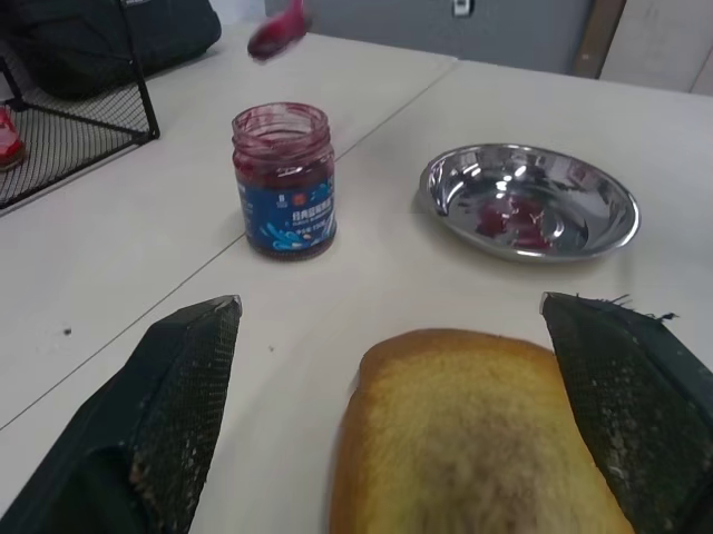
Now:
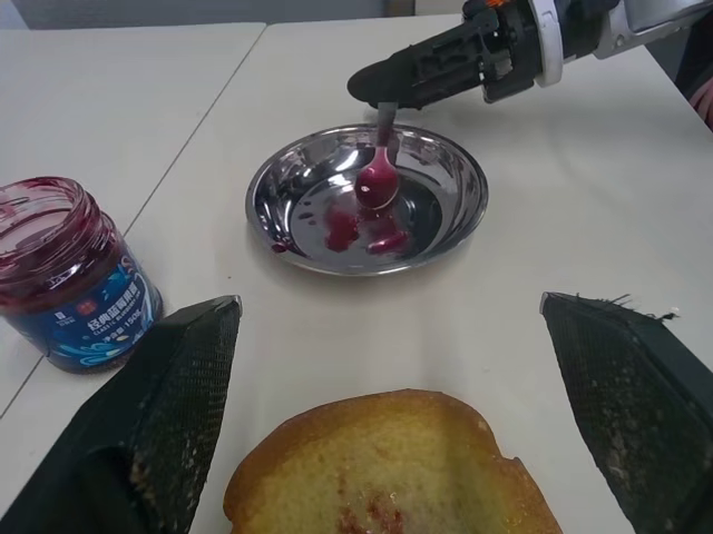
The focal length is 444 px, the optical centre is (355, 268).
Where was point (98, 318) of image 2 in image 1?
[301, 212]
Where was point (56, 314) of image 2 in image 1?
[279, 195]
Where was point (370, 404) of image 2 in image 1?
[492, 341]
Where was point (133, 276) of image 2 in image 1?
[331, 193]
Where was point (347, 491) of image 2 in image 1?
[459, 390]
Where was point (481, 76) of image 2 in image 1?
moved
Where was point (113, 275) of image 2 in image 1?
[322, 184]
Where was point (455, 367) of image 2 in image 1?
hidden
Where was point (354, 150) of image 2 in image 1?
[523, 165]
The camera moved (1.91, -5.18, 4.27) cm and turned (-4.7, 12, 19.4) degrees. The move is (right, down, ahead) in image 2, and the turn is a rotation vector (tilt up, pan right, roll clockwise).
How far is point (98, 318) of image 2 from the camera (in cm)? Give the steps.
Match in image 1: (301, 212)
Lens distortion: small
With the camera's turn undone = (301, 212) rotated by (4.7, -12, -19.4) degrees = (180, 210)
Parallax in y = 210 - 318 = -108 px
Pixels from centre = 210 - 268 = -58 px
Depth = (focal length * move down - pixels from centre * move ahead) / parallax = (444 * (-5.18) - (-58) * 4.27) / (-108) = (-2299.92 - (-247.66)) / (-108) = -2052.26 / (-108) = 19.0 cm
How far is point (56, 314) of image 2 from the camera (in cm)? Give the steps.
Match in image 1: (279, 195)
Lens distortion: small
With the camera's turn undone = (279, 195) rotated by (4.7, -12, -19.4) degrees = (149, 200)
Parallax in y = 200 - 314 = -114 px
Pixels from centre = 200 - 268 = -68 px
Depth = (focal length * move down - pixels from centre * move ahead) / parallax = (444 * (-5.18) - (-68) * 4.27) / (-114) = (-2299.92 - (-290.36)) / (-114) = -2009.56 / (-114) = 17.6 cm
